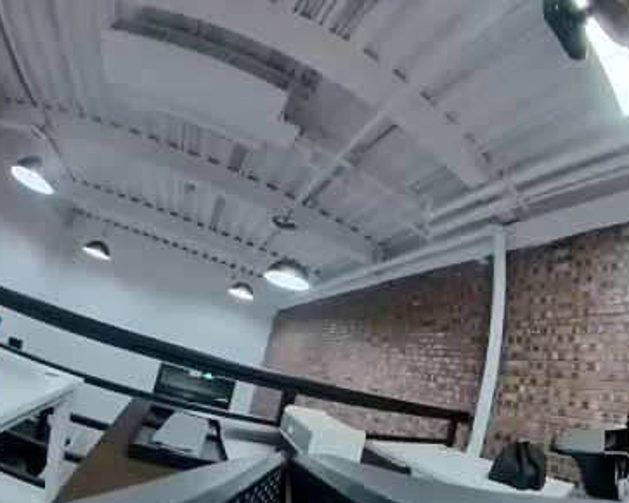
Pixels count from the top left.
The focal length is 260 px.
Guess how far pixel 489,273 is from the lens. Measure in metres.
2.167 metres

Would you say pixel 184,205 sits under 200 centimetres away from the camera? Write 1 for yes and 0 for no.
0

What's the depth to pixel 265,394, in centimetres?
519.0 centimetres

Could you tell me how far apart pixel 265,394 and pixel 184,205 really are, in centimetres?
426.9 centimetres

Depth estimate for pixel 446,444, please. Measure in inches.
60.5 inches

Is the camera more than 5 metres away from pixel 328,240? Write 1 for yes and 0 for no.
0

